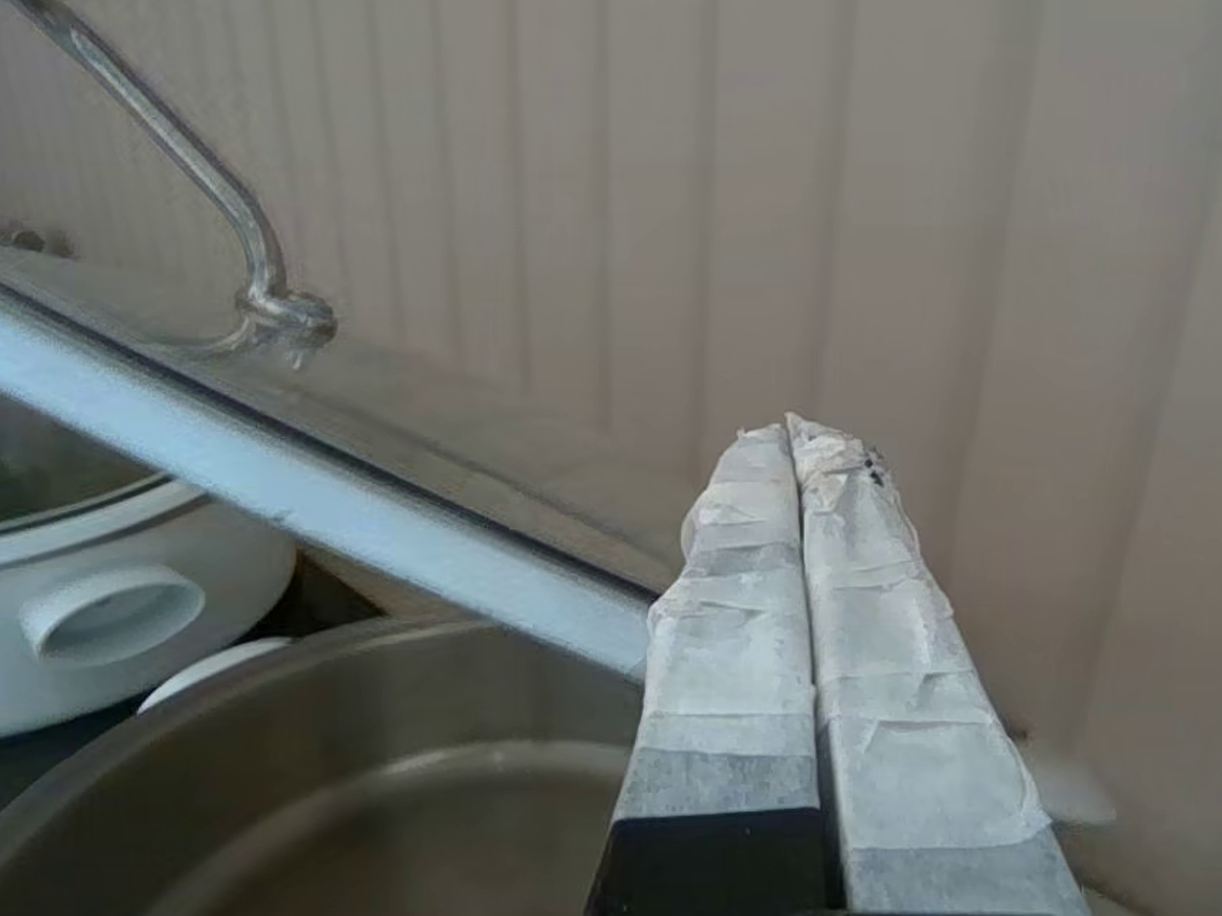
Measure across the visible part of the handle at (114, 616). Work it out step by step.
True size ≈ 4.7 cm
Endpoints: (99, 573), (130, 658)
Size in pixels = sqrt((130 - 99)^2 + (658 - 573)^2) = 90 px
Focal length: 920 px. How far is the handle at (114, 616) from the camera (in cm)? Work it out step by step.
Depth = focal length * true size / size in pixels = 920 * 4.7 / 90 = 48.0 cm
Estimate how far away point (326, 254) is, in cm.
69.2
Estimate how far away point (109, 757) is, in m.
0.335
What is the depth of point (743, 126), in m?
0.403
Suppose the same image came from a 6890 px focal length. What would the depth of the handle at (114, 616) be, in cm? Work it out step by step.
Depth = focal length * true size / size in pixels = 6890 * 4.7 / 90 = 359.8 cm
